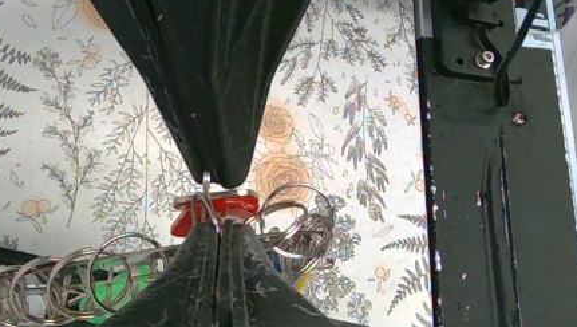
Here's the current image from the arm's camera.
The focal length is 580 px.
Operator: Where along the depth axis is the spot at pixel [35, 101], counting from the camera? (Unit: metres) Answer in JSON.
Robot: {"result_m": 0.359}
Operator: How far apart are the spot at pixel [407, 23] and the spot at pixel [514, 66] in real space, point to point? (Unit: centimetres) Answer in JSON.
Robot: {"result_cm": 9.3}
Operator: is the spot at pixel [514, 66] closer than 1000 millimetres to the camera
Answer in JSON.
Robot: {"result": true}
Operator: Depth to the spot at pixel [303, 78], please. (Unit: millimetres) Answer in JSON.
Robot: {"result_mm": 425}
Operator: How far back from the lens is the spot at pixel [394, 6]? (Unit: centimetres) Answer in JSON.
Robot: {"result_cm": 46.8}
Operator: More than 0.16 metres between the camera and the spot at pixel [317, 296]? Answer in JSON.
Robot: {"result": true}
